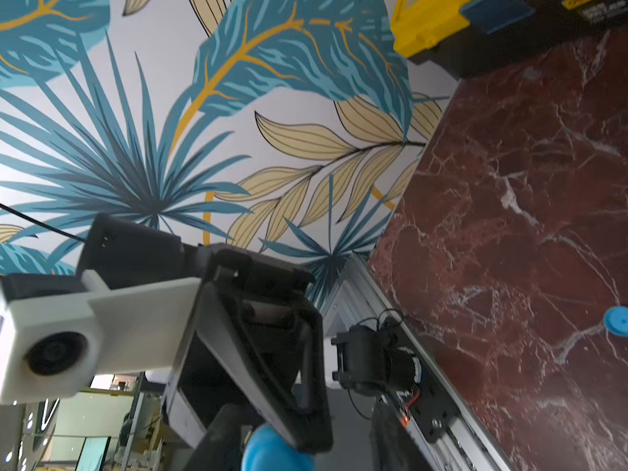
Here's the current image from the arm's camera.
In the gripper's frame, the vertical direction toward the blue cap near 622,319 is down.
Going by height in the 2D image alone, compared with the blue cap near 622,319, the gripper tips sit lower.
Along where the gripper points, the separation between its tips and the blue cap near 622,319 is 19 cm.
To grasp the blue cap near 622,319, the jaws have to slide right.
